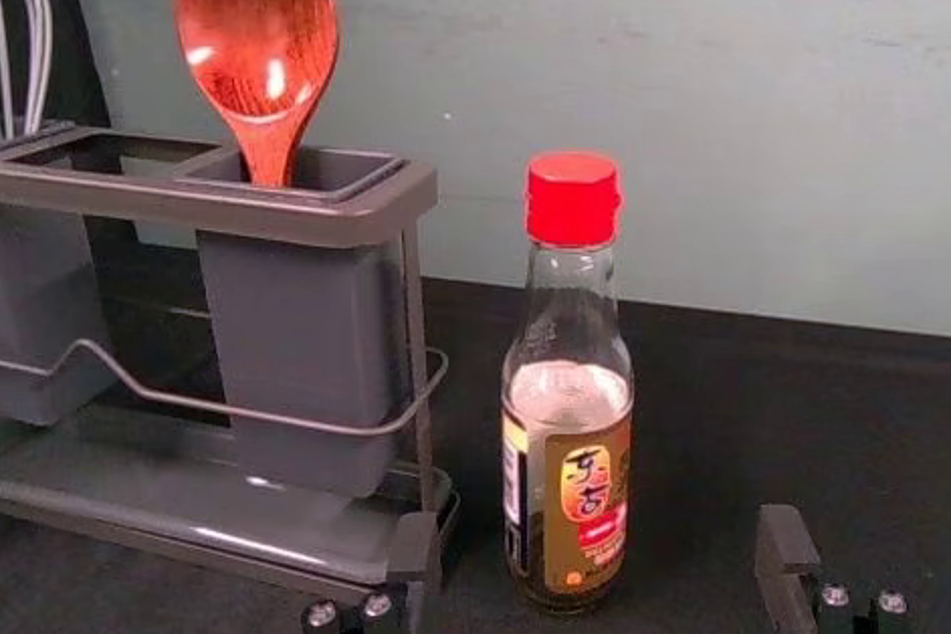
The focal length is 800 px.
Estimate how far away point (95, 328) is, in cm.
34.6
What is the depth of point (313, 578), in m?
0.298
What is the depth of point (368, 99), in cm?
85.9
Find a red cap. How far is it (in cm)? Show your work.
Location: (574, 198)
Edge pixels: (527, 199), (618, 199)
Size in pixels = 618 - 527 = 91 px
Real size ≈ 2.8 cm
Distance = focal length * real size / size in pixels = 800 * 2.8 / 91 = 24.6 cm
